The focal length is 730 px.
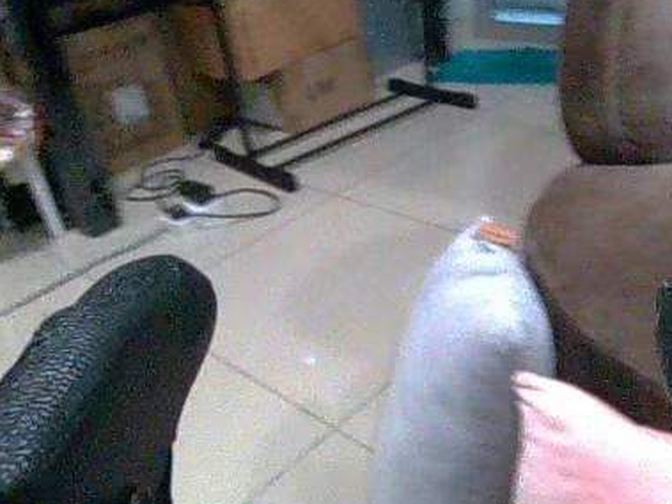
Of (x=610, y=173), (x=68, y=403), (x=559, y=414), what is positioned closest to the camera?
(x=68, y=403)

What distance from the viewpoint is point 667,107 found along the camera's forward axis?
31.29 inches

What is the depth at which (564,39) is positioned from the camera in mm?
822

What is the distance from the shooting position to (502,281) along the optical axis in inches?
27.39

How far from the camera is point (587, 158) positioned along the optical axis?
86.4 centimetres

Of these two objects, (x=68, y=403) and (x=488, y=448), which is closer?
(x=68, y=403)

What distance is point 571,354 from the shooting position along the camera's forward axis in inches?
26.11

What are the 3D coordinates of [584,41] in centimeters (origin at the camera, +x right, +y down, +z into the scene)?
(28.0, -23.7, 79.4)

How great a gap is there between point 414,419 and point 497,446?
10.4 centimetres

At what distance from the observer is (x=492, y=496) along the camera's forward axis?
0.687 meters

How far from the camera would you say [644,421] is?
23.13 inches

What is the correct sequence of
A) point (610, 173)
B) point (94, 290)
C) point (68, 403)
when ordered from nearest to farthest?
1. point (68, 403)
2. point (94, 290)
3. point (610, 173)

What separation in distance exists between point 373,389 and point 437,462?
419 mm

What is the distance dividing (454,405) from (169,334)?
0.619 metres

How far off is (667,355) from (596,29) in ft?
2.533

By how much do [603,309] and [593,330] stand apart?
0.021m

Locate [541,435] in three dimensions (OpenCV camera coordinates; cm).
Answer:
(16.9, 15.0, 58.1)

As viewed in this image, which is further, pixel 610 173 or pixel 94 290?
pixel 610 173

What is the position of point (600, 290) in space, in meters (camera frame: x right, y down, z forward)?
(0.239, 0.035, 0.639)

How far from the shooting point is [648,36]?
77.0cm

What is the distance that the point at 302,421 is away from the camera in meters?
1.094

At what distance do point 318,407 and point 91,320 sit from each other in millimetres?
1062
